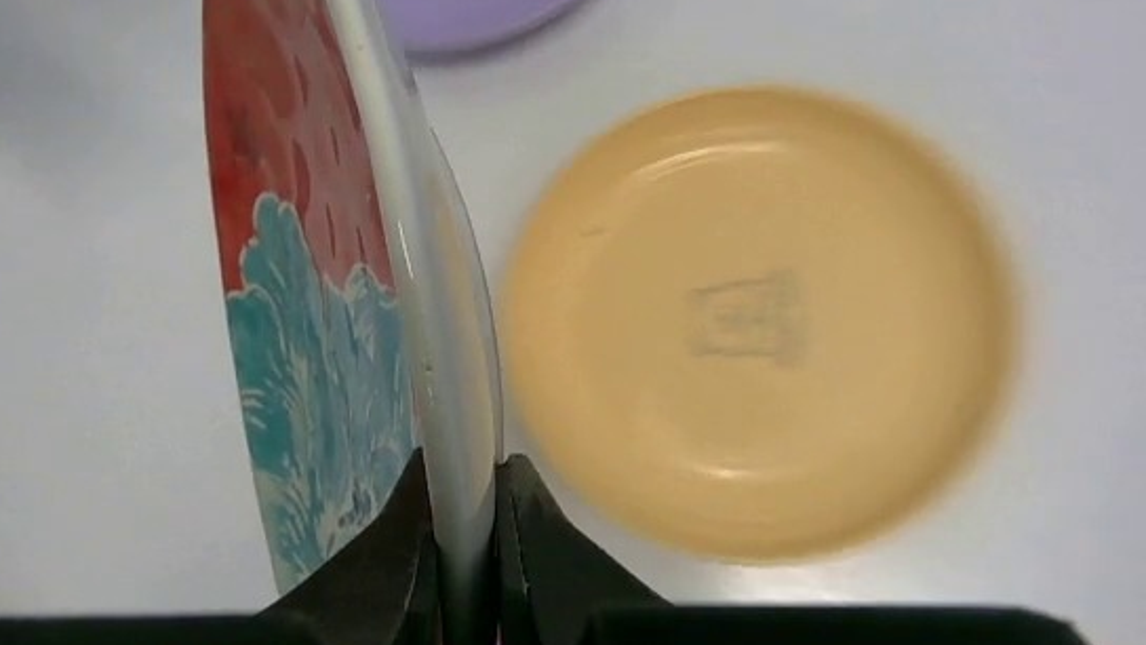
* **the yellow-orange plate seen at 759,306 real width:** 20.3 cm
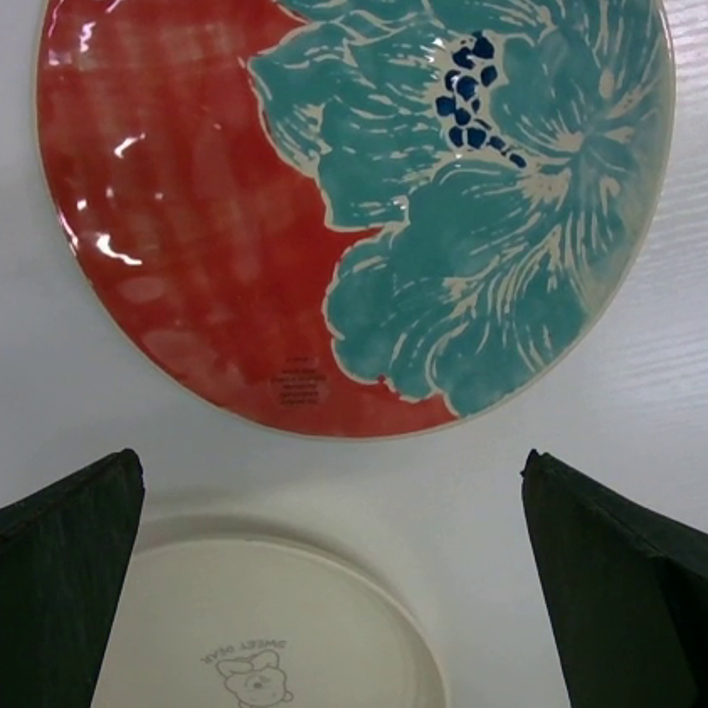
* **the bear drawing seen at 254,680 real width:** 3.2 cm
